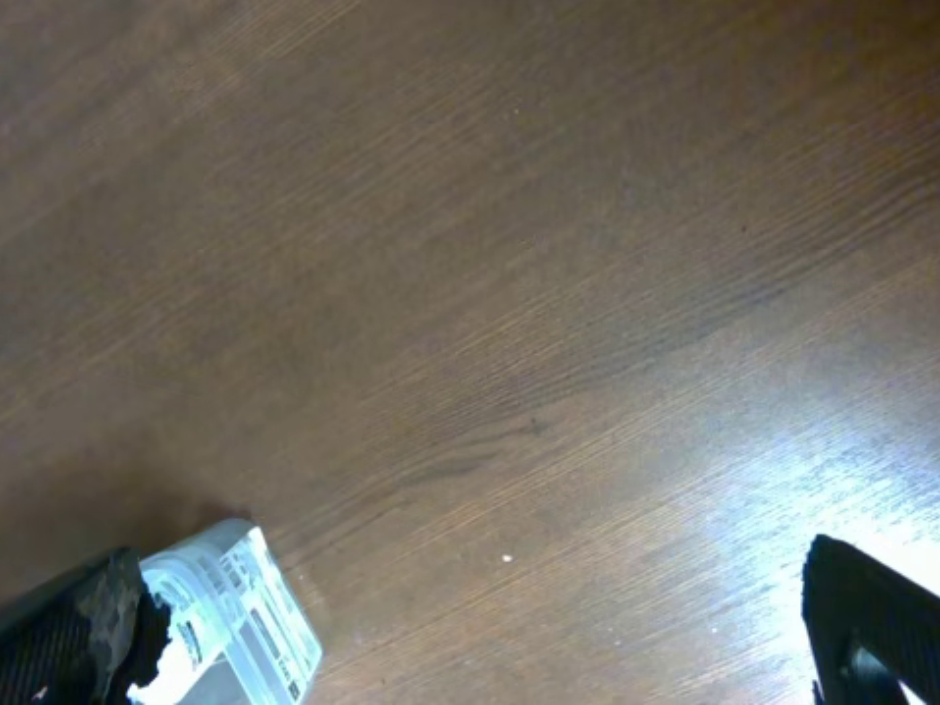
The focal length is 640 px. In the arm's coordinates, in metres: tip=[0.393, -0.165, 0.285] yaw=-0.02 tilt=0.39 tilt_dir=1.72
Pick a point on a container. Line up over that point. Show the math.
Container: pixel (240, 658)
Spot straight below the gripper: (485, 383)
Gap right in the picture ≈ -0.117 m
Gap up in the picture ≈ -0.128 m
Picture right, in the arm's axes = (cos(yaw), sin(yaw)) = (cos(-0.02), sin(-0.02)) = (1.000, -0.020)
Picture up, in the arm's axes = (-sin(yaw), cos(yaw)) = (0.020, 1.000)
Move = gap right * picture right + gap up * picture up = -0.117 * (1.000, -0.020) + (-0.128) * (0.020, 1.000) = (-0.120, -0.126) m
Goal = tip + move = (0.393, -0.165) + (-0.120, -0.126) = (0.273, -0.291) m
Distance to move = sqrt((-0.120)^2 + (-0.126)^2) = 0.174 m
Lined up before the move (within 0.02 m)? 0.174 >= 0.02, so no
